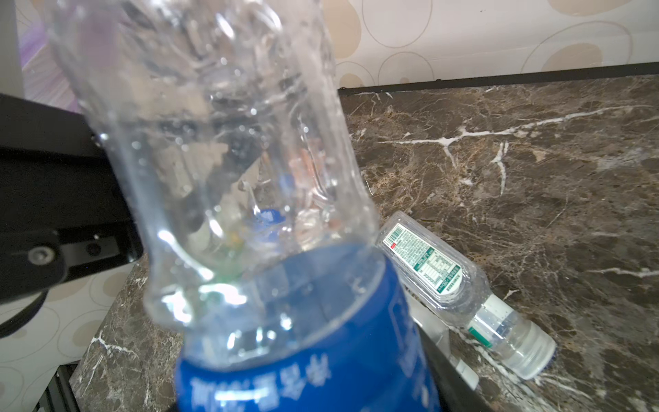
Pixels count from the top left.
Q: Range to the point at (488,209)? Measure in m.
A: It's roughly 0.271 m from the lens.
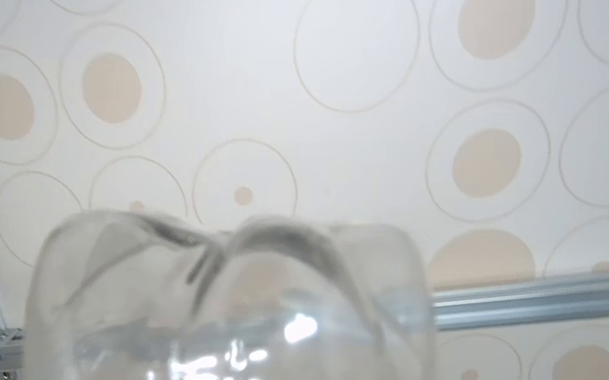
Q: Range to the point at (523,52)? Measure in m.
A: It's roughly 0.414 m from the lens.
